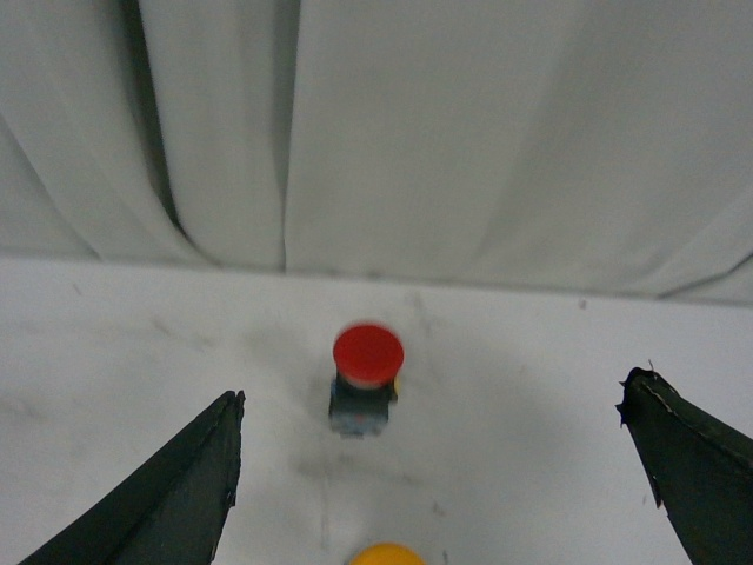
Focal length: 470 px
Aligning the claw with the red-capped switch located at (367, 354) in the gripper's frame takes 1.4 centimeters left and 8.7 centimeters down.
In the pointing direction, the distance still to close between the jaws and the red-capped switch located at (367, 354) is 12.3 centimeters.
